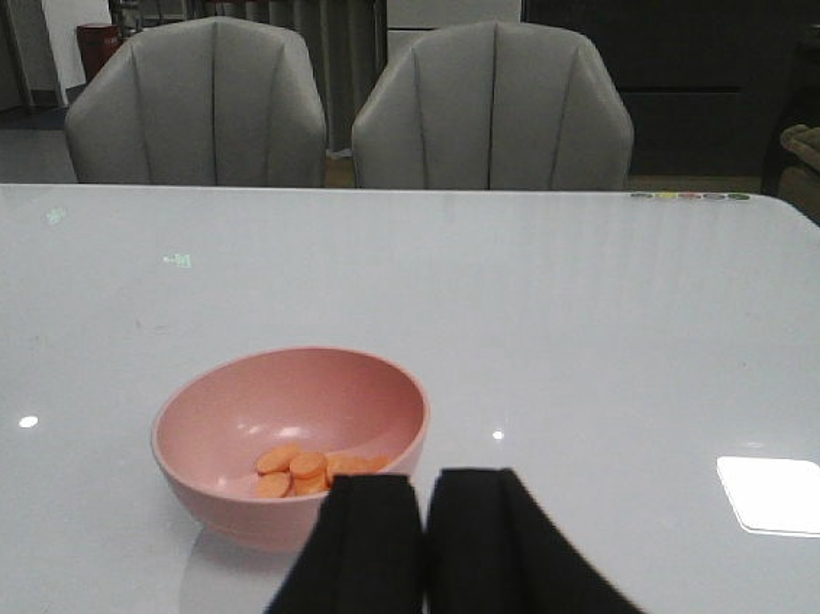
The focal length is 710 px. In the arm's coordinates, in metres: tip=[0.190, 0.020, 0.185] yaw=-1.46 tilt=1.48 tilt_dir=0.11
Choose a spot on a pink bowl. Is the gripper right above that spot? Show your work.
Pink bowl: at (287, 427)
Going straight down, the gripper lands at: (425, 526)
Offset right in the image ≈ -0.084 m
Offset up in the image ≈ 0.263 m
Image right, in the arm's axes = (cos(yaw), sin(yaw)) = (cos(-1.46), sin(-1.46)) = (0.111, -0.994)
Image up, in the arm's axes = (-sin(yaw), cos(yaw)) = (0.994, 0.111)
Move = offset right × image right + offset up × image up = -0.084 × (0.111, -0.994) + 0.263 × (0.994, 0.111) = (0.252, 0.113) m
Goal = tip + move = (0.190, 0.020) + (0.252, 0.113) = (0.442, 0.133) m
Distance to move = √(0.252² + 0.113²) = 0.276 m
Lined up (within 0.02 m)? 0.276 ≥ 0.02, so no
